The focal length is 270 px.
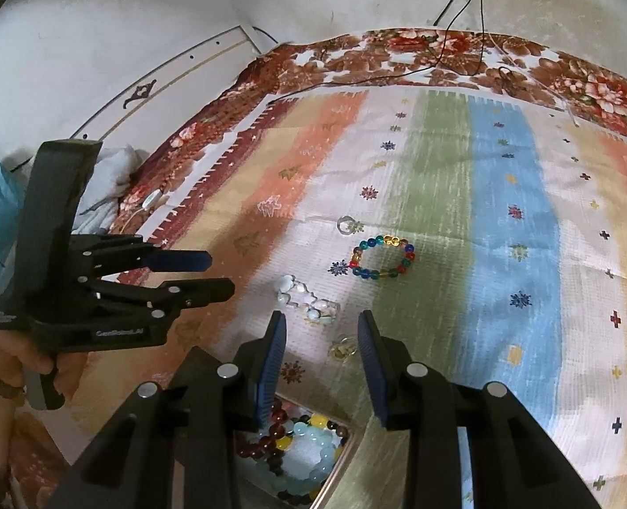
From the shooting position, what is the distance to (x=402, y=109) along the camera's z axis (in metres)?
0.454

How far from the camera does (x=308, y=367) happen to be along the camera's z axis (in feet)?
0.763

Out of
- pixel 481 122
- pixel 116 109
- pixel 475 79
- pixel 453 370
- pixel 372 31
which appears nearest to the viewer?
pixel 453 370

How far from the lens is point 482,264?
0.776ft

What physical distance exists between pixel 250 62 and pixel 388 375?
124.9cm

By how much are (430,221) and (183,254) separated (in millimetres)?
257

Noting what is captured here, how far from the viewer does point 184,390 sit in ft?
0.241

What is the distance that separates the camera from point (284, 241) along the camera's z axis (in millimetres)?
331

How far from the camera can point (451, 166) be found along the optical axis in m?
0.330

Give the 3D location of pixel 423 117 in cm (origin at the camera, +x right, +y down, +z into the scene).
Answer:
(19.9, -25.1, 42.0)

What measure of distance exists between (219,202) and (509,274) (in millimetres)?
423

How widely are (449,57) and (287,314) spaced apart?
0.808 m

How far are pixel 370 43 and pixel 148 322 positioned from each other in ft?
3.268

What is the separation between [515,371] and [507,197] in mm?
212

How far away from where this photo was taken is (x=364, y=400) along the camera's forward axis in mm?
202

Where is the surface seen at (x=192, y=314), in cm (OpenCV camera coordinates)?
(-14.3, 7.0, 29.3)

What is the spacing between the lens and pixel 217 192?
45.2 cm

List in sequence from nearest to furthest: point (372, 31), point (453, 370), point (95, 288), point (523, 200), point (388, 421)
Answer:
point (388, 421) → point (95, 288) → point (453, 370) → point (523, 200) → point (372, 31)

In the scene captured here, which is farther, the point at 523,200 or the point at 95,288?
the point at 523,200

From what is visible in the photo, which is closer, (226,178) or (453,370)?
(453,370)

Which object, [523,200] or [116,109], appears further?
[116,109]

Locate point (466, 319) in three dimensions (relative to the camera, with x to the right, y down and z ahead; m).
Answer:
(0.138, 0.059, 0.212)

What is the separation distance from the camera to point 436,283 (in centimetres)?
24.5
